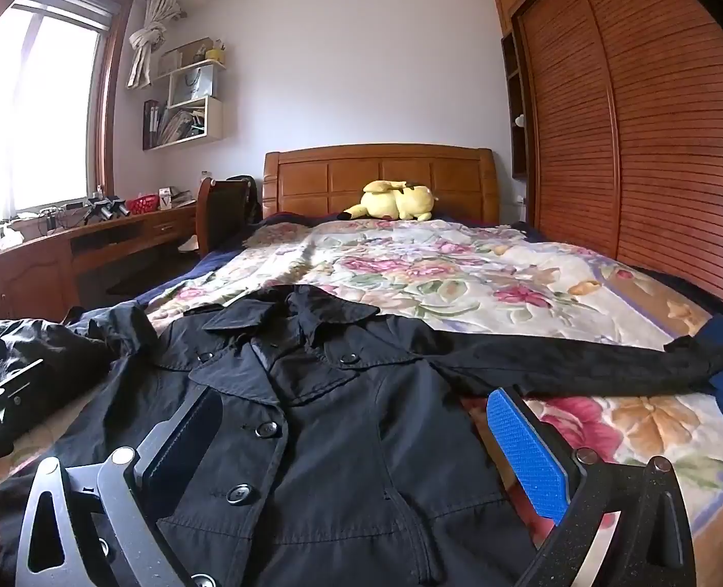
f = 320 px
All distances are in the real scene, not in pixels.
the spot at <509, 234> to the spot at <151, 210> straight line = 1910 mm.
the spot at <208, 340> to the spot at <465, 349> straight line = 379 mm.
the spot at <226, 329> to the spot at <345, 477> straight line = 319 mm.
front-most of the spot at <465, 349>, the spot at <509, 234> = The spot at <465, 349>.
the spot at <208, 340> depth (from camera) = 442 mm.
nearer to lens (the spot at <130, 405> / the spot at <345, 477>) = The spot at <345, 477>.
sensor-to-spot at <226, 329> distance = 454 mm.
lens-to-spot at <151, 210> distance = 1495 mm.
